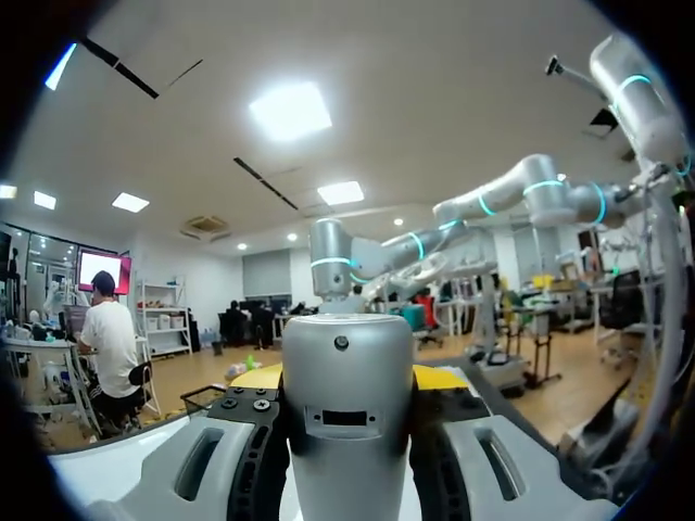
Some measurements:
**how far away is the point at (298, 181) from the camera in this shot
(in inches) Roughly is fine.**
about 115 inches

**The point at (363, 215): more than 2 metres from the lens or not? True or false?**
true

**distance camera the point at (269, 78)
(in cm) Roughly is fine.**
about 125 centimetres

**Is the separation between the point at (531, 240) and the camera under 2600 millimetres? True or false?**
false

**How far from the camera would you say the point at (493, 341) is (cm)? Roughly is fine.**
about 189 centimetres

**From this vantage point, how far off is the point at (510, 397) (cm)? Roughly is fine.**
about 138 centimetres

